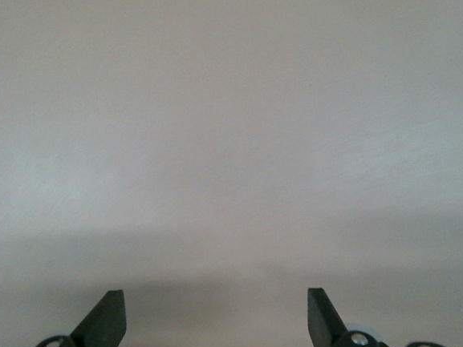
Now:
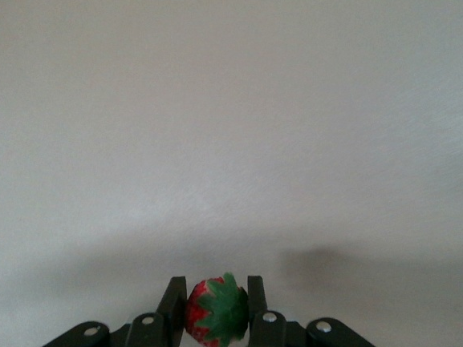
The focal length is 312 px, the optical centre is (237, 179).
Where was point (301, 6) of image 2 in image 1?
[255, 27]
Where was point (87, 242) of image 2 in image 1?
[28, 155]
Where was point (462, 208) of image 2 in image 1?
[316, 183]
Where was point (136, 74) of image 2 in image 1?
[113, 27]
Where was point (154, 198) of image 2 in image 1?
[106, 131]
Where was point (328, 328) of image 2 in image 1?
on the gripper
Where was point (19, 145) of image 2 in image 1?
out of view
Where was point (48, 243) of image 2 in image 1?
out of view
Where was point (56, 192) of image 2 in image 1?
[3, 104]
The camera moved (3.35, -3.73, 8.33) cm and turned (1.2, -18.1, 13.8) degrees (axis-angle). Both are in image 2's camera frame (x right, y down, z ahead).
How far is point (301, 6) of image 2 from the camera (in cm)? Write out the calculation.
Same point in image 1: (255, 27)
Lens distortion: small
Corrected for the turn = (255, 27) rotated by (-1.2, 18.1, -13.8) degrees = (318, 15)
Disparity in x = 318 - 301 = 17 px
Pixels from centre = 318 - 237 = 81 px
Depth = (focal length * move right - pixels from centre * move ahead) / disparity = (312 * 3.35 - 81 * 8.33) / 17 = (1045.2 - 674.73) / 17 = 370.47 / 17 = 21.8 cm
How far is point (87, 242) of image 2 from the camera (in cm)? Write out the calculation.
Same point in image 1: (28, 155)
Lens distortion: small
Corrected for the turn = (28, 155) rotated by (-1.2, 18.1, -13.8) degrees = (149, 197)
Disparity in x = 149 - 87 = 62 px
Pixels from centre = 149 - 237 = -88 px
Depth = (focal length * move right - pixels from centre * move ahead) / disparity = (312 * 3.35 - (-88) * 8.33) / 62 = (1045.2 - (-733.04)) / 62 = 1778.24 / 62 = 28.7 cm
